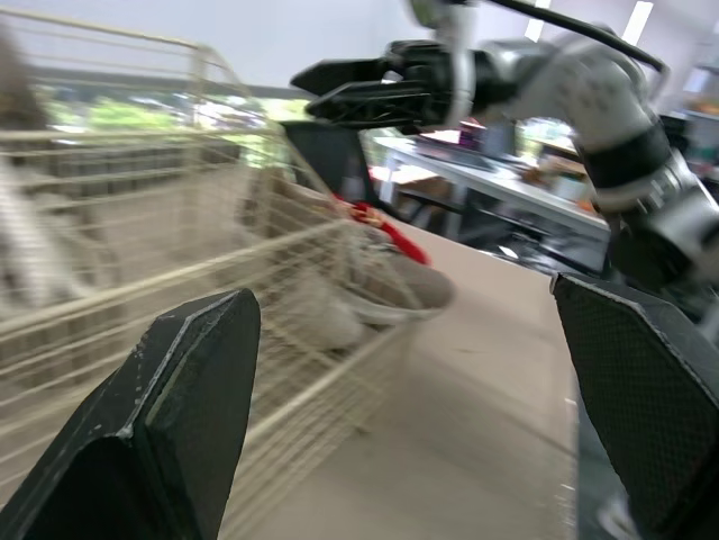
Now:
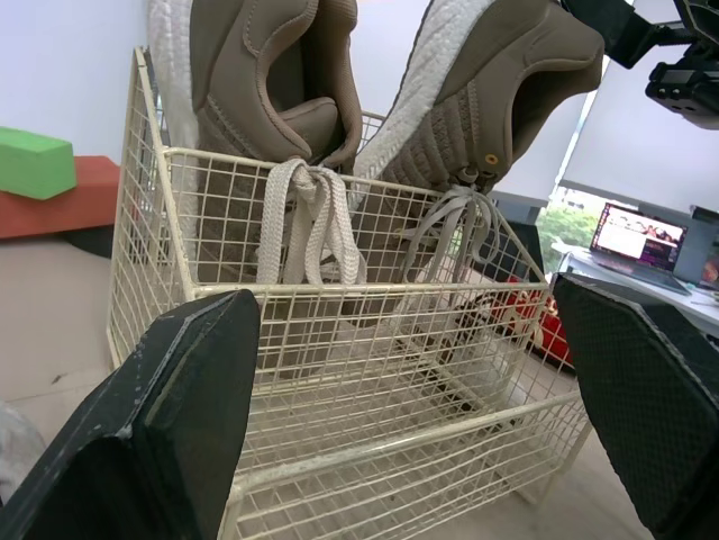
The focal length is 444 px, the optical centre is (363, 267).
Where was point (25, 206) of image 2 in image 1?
out of view
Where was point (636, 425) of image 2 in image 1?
on the gripper
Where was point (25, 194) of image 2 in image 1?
out of view
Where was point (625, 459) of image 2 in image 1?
on the gripper
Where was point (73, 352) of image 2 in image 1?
out of view
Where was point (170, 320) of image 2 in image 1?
on the gripper
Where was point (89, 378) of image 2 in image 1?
out of view
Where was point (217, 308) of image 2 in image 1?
on the gripper
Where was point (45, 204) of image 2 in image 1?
out of view
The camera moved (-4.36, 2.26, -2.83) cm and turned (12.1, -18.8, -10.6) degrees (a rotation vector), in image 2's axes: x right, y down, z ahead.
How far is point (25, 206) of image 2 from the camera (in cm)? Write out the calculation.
Same point in image 1: out of view, so can't triangulate
Depth ~ 40.9 cm
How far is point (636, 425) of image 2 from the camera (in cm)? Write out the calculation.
Same point in image 1: it moves with the camera, so can't triangulate
Depth ~ 6.9 cm
